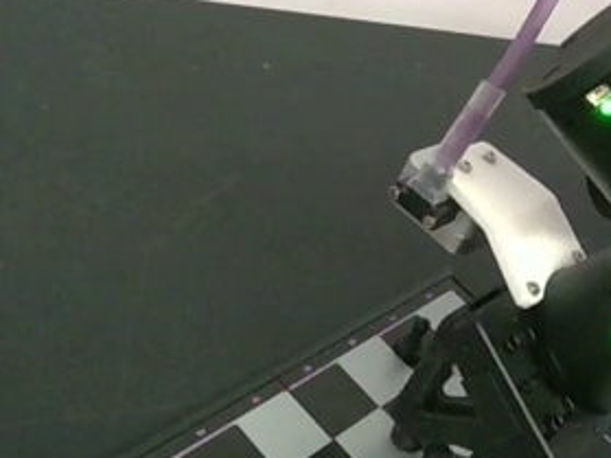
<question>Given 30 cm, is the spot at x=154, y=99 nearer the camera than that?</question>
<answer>No</answer>
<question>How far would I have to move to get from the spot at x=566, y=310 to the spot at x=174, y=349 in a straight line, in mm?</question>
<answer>202 mm</answer>
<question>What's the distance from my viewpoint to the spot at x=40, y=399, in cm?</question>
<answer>38.8 cm</answer>
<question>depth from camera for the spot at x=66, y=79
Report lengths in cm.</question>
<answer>55.1 cm</answer>
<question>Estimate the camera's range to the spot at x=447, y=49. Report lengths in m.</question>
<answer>0.728 m</answer>
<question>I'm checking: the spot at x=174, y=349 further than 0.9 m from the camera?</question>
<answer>No</answer>
